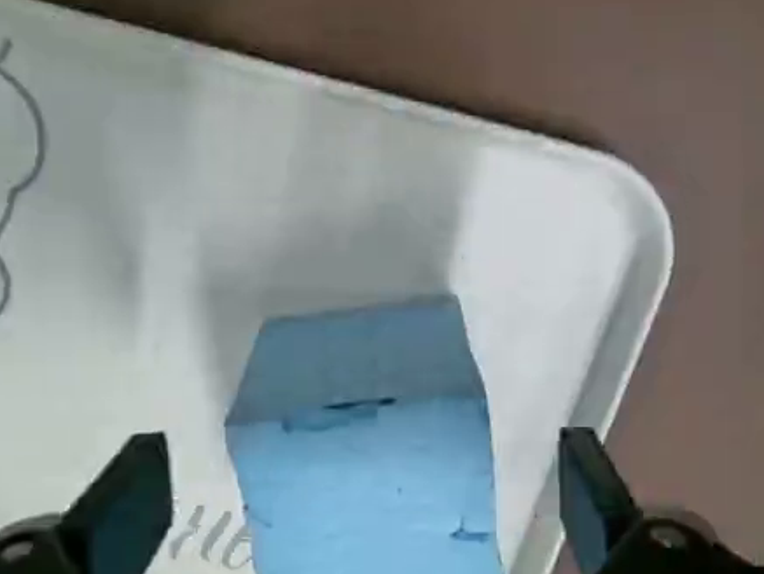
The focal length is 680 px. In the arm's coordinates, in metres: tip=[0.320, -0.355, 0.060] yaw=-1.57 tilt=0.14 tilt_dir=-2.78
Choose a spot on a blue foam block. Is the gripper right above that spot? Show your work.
Blue foam block: at (357, 422)
Going straight down, the gripper lands at: (370, 443)
Error right in the picture ≈ -0.003 m
Error up in the picture ≈ 0.005 m
Picture right, in the arm's axes = (cos(yaw), sin(yaw)) = (cos(-1.57), sin(-1.57)) = (0.001, -1.000)
Picture up, in the arm's axes = (-sin(yaw), cos(yaw)) = (1.000, 0.001)
Move = error right × picture right + error up × picture up = -0.003 × (0.001, -1.000) + 0.005 × (1.000, 0.001) = (0.005, 0.003) m
Target = tip + move = (0.320, -0.355) + (0.005, 0.003) = (0.325, -0.352) m
Distance to move = √(0.005² + 0.003²) = 0.006 m
Lined up (within 0.02 m)? 0.006 < 0.02, so yes
